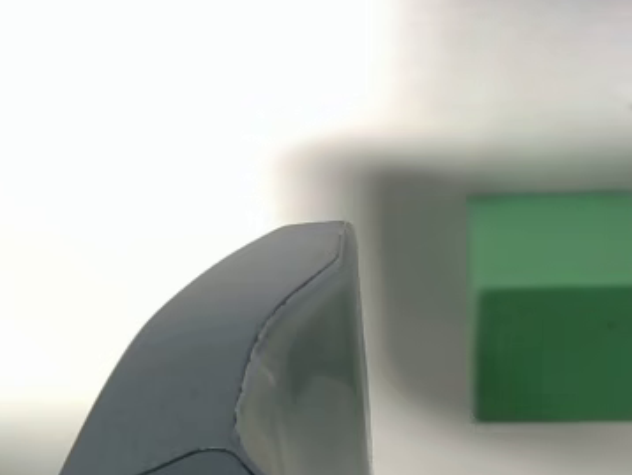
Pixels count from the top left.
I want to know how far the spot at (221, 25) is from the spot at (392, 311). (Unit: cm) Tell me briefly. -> Looks like 8.8 cm.
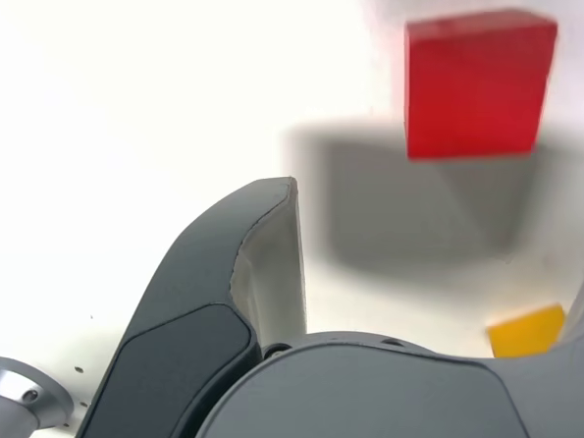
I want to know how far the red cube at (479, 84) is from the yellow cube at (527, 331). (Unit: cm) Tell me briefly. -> Looks like 16.2 cm.
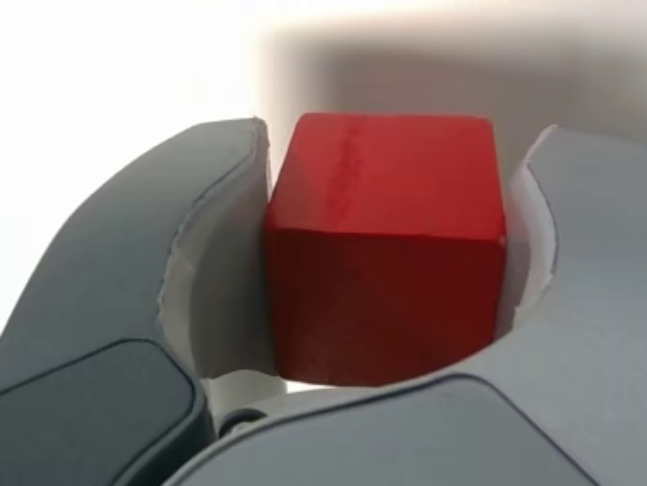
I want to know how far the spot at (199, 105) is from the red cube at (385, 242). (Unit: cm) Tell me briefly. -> Looks like 9.9 cm.
